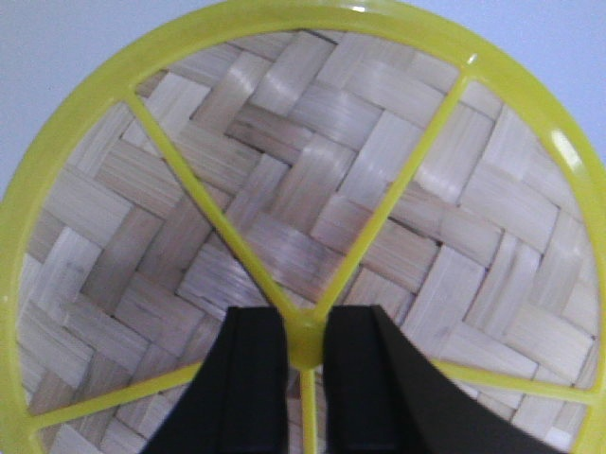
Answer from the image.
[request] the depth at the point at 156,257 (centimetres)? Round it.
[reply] 14 cm
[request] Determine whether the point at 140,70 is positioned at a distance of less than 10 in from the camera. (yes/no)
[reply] Yes
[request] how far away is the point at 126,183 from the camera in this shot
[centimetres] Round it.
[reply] 14 cm
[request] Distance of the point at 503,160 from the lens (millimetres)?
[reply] 148 mm
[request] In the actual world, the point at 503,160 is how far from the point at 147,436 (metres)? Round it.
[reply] 0.13 m
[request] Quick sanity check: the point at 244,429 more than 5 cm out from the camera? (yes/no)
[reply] Yes
